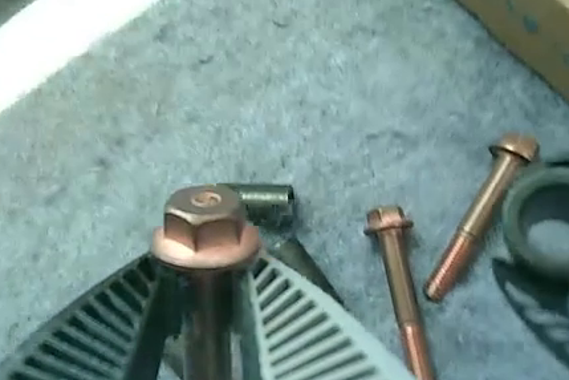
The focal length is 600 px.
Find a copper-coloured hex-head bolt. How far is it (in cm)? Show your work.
Pixel: (517, 149)
Edge pixels: (425, 294), (524, 135)
Size in the image = √((524 − 425)² + (294 − 135)²) = 187 px
Real size ≈ 7.5 cm
Depth = focal length × real size ÷ size in the image = 600 × 7.5 ÷ 187 = 24.1 cm
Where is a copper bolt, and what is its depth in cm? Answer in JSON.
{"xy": [389, 222], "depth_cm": 24.4}
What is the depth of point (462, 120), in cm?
26.4
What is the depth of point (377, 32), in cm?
28.7
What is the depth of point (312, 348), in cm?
8.6
